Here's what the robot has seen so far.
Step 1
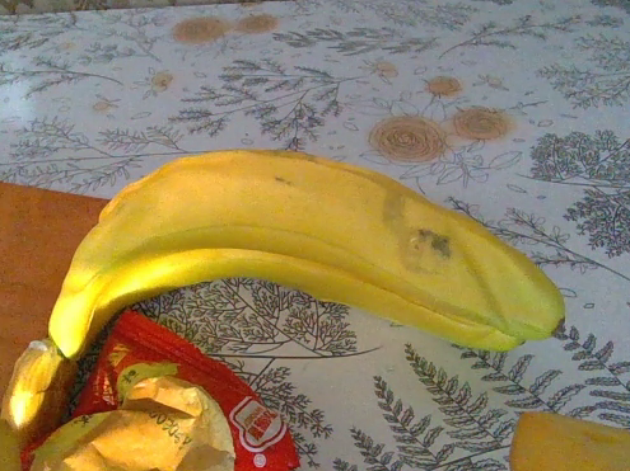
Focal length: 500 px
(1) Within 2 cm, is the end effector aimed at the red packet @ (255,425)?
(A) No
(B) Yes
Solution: A
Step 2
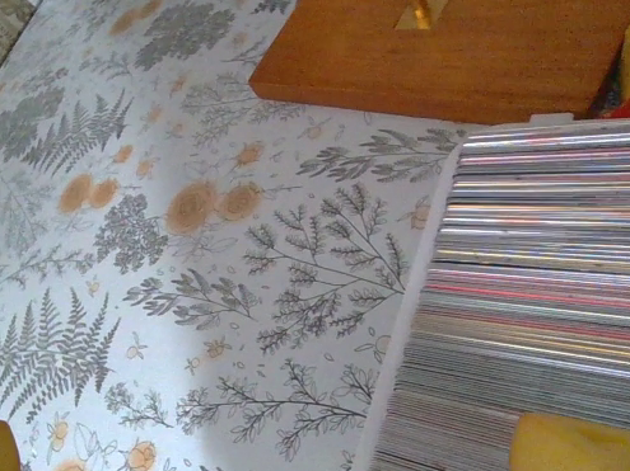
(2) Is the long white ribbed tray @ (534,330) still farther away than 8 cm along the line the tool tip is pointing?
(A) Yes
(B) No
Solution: B
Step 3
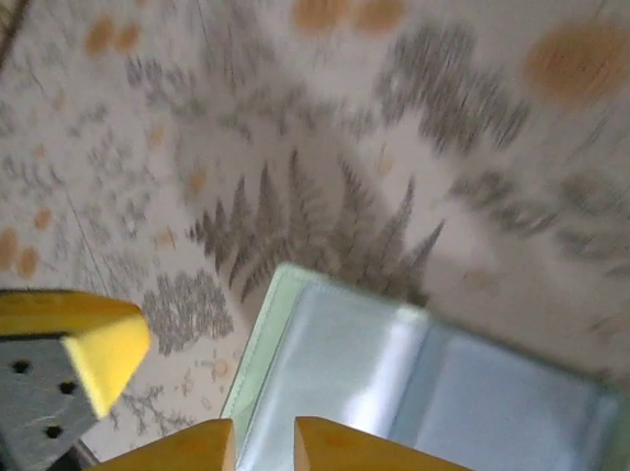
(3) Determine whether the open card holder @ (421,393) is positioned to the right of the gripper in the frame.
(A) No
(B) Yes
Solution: B
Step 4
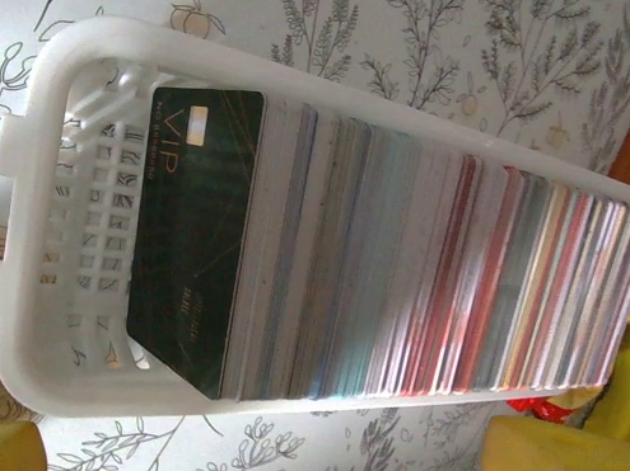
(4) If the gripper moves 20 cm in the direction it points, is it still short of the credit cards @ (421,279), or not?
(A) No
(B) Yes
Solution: A
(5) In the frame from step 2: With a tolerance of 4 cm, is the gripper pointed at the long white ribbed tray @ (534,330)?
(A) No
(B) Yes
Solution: A
